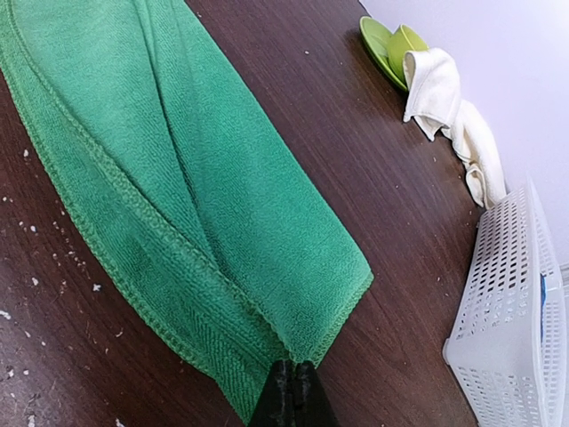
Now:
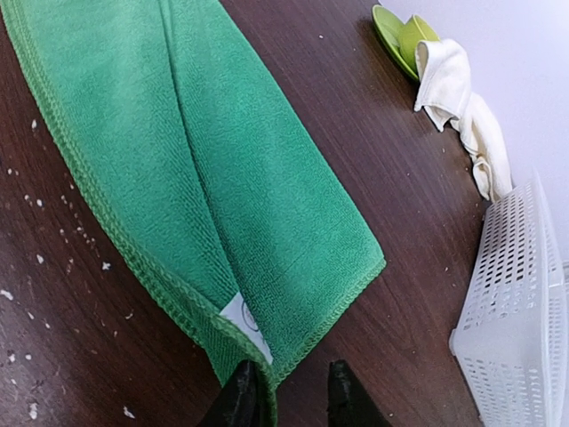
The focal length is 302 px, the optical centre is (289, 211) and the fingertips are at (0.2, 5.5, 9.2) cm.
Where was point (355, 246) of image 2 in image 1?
[346, 258]
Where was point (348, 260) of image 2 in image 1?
[342, 271]
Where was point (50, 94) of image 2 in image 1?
[40, 125]
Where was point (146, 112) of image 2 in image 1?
[137, 136]
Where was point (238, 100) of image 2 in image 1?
[221, 123]
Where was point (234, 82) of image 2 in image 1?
[216, 105]
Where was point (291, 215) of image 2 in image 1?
[275, 235]
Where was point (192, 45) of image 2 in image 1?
[174, 73]
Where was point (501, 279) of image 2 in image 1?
[494, 287]
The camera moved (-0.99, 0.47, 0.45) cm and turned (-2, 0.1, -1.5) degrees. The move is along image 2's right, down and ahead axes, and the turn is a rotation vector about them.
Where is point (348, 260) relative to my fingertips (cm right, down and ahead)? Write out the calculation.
Match in image 1: (342, 271)
Lens distortion: small
Corrected for the turn = (342, 271) rotated by (2, -0.1, 1.5) degrees = (340, 261)
Parallax in x = 340 − 348 = -8 px, too small to triangulate
Depth ≈ 17.5 cm
Right of the camera = (x − centre x) × depth / focal length = (348 − 289) × 17.5 / 302 = 3.4 cm
Down from the camera = (y − centre y) × depth / focal length = (260 − 211) × 17.5 / 302 = 2.8 cm
From the fingertips = (right, down, depth) − fingertips = (3.4, 2.8, 17.5) − (0.2, 5.5, 9.2) = (3.2, -2.7, 8.3) cm
Between the fingers? no
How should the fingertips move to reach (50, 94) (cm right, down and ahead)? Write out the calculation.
Match in image 1: (40, 125)
Lens distortion: too large to triangulate
Depth ≈ 9.9 cm
Right of the camera ≈ -10.8 cm
Down from the camera ≈ -5.3 cm
From the fingertips = (right, down, depth) − fingertips = (-10.8, -5.3, 9.9) − (0.2, 5.5, 9.2) = (-11.0, -10.8, 0.7) cm
Between the fingers? no
